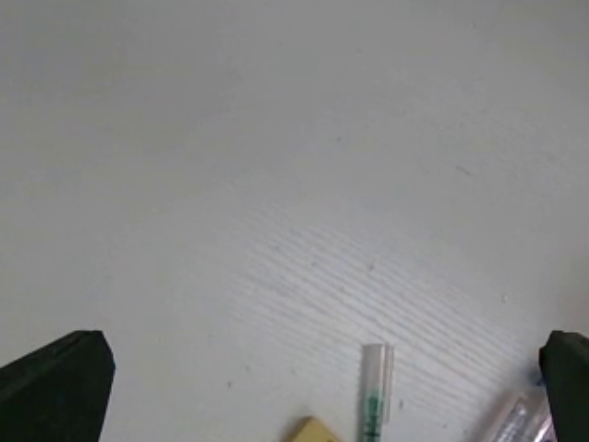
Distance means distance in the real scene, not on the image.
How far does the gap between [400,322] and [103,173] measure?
0.585ft

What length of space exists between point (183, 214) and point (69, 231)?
5.6cm

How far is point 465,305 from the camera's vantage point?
42.1cm

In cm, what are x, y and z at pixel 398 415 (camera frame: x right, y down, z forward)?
(5.8, 10.8, 39.5)

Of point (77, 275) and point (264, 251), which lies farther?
point (264, 251)

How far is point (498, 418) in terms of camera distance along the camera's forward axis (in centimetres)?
41.1

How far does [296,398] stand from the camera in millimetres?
381

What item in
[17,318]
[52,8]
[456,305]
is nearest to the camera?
[17,318]

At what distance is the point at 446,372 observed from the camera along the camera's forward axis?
0.408 meters

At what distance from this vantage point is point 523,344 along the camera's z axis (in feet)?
1.398

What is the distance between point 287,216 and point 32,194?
0.129 metres

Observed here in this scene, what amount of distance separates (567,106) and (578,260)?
0.340ft

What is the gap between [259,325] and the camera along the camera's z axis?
1.258ft

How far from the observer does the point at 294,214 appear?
403 mm

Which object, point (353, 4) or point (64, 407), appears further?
point (353, 4)

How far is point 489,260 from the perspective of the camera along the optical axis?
1.416ft

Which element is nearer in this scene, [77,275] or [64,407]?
[64,407]

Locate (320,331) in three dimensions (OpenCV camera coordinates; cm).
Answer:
(1.5, 6.0, 39.3)

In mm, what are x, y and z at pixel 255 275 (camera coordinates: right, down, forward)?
(-20, 29, 389)

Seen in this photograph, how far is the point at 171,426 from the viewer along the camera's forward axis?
0.361 meters

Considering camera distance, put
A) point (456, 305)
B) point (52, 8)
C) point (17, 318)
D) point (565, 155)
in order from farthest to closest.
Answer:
1. point (565, 155)
2. point (456, 305)
3. point (52, 8)
4. point (17, 318)

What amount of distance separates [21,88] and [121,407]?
6.53 inches

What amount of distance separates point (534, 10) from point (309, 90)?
176 millimetres
